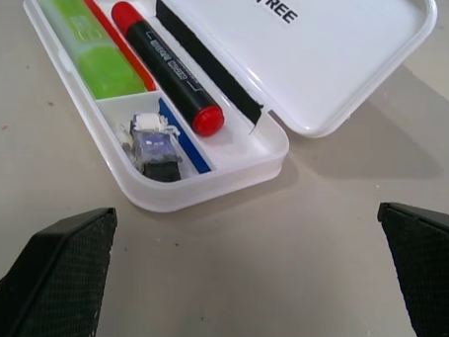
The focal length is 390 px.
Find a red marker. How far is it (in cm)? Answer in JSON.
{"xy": [199, 110], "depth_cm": 20.6}
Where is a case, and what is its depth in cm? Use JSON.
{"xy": [325, 39], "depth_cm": 22.7}
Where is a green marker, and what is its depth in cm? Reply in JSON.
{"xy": [103, 66], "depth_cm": 21.3}
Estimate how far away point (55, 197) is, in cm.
16.5
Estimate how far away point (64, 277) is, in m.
0.070
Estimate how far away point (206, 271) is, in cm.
15.7
